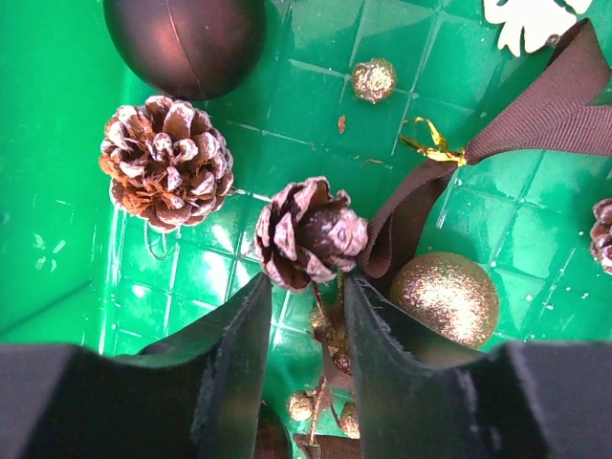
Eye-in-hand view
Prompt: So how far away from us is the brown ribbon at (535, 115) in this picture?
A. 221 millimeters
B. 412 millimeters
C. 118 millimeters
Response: C

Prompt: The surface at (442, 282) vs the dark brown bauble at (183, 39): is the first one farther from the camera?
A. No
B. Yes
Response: B

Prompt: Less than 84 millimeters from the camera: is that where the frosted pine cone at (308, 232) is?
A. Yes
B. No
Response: B

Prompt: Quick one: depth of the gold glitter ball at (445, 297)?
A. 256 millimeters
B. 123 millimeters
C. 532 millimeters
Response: B

